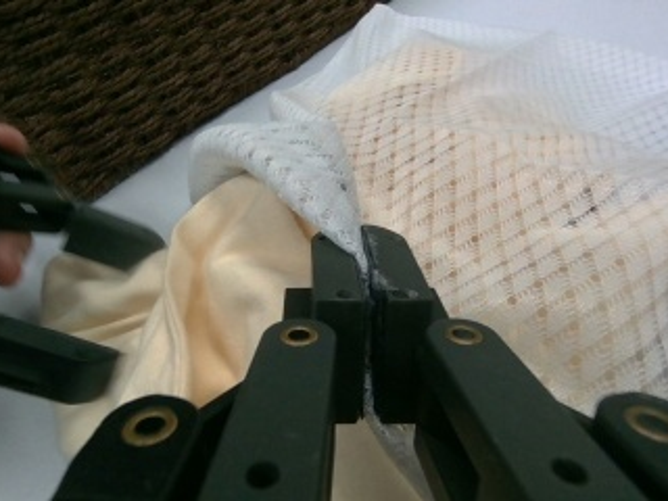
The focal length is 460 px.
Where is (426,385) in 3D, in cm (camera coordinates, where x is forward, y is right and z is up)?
(7.5, 1.5, -2.2)

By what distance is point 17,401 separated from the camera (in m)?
0.198

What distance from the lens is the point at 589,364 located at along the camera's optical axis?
0.126 meters

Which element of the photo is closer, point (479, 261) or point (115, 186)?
point (479, 261)

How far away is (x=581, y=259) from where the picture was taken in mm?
142

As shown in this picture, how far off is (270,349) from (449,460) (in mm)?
32

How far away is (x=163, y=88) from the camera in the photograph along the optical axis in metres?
0.288

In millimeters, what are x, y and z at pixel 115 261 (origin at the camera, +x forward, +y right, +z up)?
(200, -97, -5)

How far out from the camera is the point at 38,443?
0.598 ft

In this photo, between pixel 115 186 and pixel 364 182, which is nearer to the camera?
pixel 364 182

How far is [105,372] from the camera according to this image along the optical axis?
6.42 inches

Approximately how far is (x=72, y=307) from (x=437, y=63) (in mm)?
202

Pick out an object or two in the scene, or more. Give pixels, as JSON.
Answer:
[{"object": "cloth", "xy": [211, 282]}, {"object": "white mesh", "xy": [554, 188]}]

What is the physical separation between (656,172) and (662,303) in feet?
0.218

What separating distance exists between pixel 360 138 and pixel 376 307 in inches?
4.60

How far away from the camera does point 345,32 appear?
1.244 ft

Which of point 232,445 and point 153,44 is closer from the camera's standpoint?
point 232,445

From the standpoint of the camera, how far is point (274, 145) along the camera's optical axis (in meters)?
0.145
